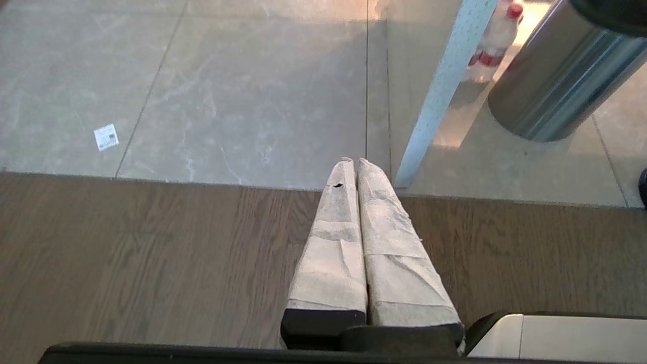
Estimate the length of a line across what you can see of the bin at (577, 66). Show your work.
Physical size ≈ 22.7 cm
Edges: (537, 25), (607, 97)
Size in pixels = √((607 - 537)² + (97 - 25)²) = 100 px
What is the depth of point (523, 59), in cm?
78.0
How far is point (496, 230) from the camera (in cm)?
76.8
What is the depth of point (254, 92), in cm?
95.9
